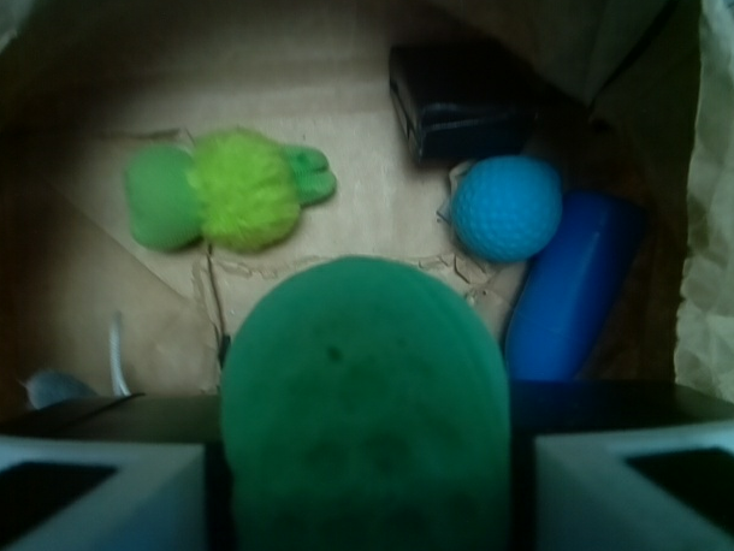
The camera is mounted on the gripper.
I want to know how far the lime-green fuzzy plush toy seen at (225, 199) is from the camera.
~5.3 inches.
How much distance lies between the long blue cylinder seen at (572, 291) and the lime-green fuzzy plush toy seen at (225, 199), point to point?
~5.2 inches.
Could you estimate how far the long blue cylinder seen at (572, 291) is from the camera?
~6.0 inches.
